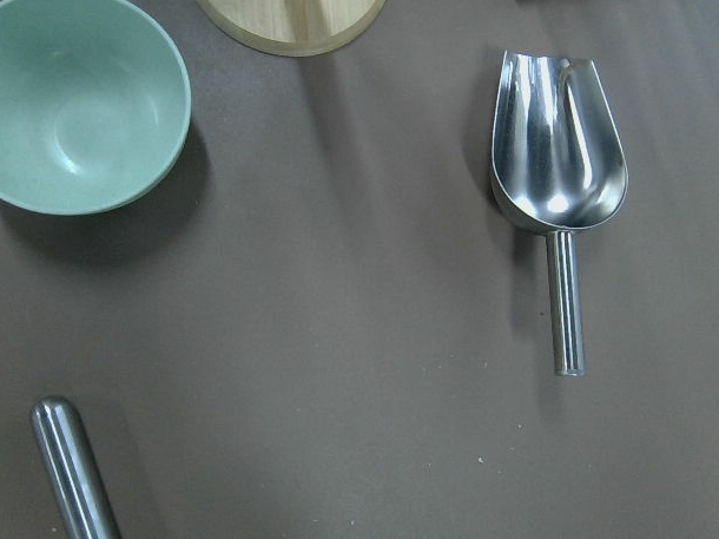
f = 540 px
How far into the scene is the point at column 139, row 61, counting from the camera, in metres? Approx. 0.343 metres.
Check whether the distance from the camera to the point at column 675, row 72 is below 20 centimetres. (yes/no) No.
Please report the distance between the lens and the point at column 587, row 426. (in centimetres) Approx. 39.4 centimetres.
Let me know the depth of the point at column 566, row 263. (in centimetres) Approx. 35.2 centimetres.
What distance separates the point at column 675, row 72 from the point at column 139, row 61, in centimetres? Approx. 40.1 centimetres.
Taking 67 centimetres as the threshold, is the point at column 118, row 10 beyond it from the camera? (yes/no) No.
